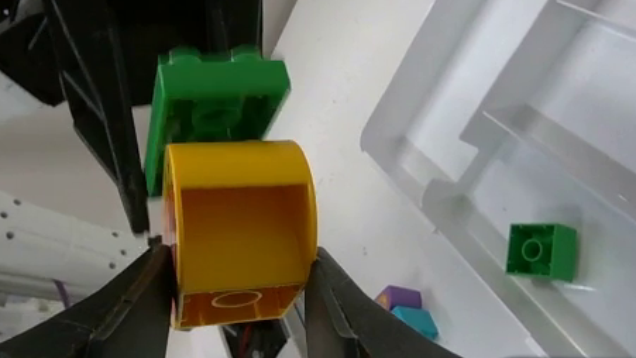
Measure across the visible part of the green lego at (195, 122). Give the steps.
Real span ≈ 3.1 cm
Endpoints: (149, 124), (271, 119)
Span in the image = √((271 − 149)² + (124 − 119)²) = 122 px
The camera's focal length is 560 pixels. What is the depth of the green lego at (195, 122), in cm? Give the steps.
Distance = focal length × real span / span in the image = 560 × 3.1 / 122 = 14.2 cm
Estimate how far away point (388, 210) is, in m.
0.49
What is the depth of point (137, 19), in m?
0.21
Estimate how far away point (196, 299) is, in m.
0.15
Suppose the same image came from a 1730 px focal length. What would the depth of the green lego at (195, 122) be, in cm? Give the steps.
Distance = focal length × real span / span in the image = 1730 × 3.1 / 122 = 44.0 cm
